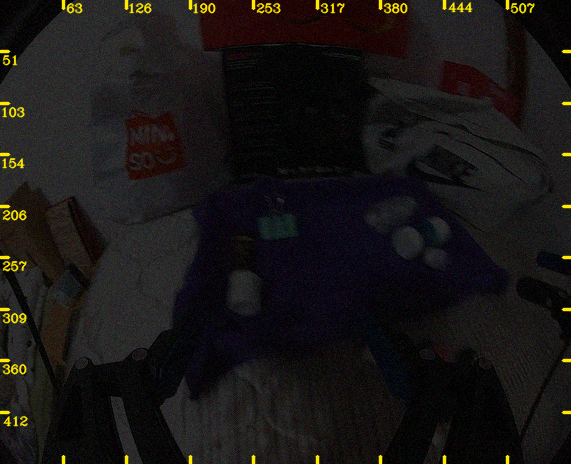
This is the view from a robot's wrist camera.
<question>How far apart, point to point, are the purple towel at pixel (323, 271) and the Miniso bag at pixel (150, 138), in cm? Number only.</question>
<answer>26</answer>
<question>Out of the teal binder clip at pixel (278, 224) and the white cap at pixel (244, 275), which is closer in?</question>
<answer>white cap</answer>
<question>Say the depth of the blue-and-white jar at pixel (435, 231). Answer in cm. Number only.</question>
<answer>23</answer>
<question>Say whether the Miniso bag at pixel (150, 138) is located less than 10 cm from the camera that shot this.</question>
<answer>No</answer>
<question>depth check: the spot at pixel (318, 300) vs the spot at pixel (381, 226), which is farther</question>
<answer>spot at pixel (381, 226)</answer>
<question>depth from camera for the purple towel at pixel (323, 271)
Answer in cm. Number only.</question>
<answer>23</answer>
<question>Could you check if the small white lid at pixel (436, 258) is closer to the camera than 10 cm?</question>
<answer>No</answer>
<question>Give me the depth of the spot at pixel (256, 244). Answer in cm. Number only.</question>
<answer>27</answer>
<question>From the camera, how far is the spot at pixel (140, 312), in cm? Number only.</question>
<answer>20</answer>
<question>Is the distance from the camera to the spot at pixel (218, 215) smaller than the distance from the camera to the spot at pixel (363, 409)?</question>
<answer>No</answer>
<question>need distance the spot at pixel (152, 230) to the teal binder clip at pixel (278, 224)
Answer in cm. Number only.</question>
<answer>20</answer>
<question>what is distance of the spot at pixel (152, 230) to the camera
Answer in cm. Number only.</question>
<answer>30</answer>
